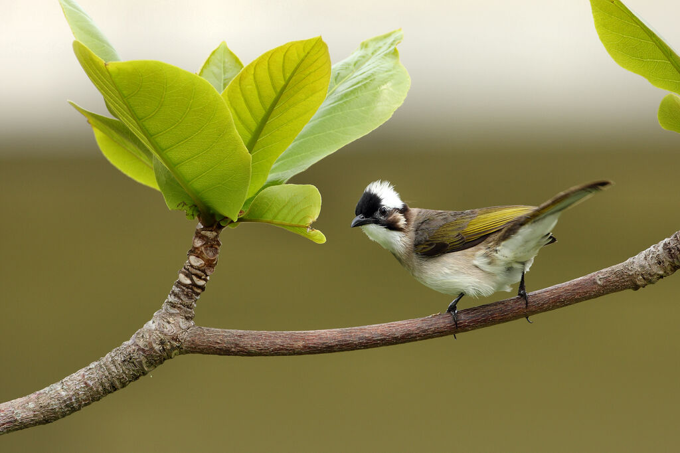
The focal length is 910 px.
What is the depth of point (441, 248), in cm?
61.3
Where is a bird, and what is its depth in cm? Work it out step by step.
Position in the image: (463, 238)
Opposite edges: (350, 224), (555, 241)
Span in the image = √((555 − 350)² + (241 − 224)²) = 206 px
True span ≈ 13.3 cm
Depth = focal length × true span ÷ span in the image = 910 × 13.3 ÷ 206 = 58.8 cm
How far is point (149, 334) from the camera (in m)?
0.409
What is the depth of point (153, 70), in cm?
35.6
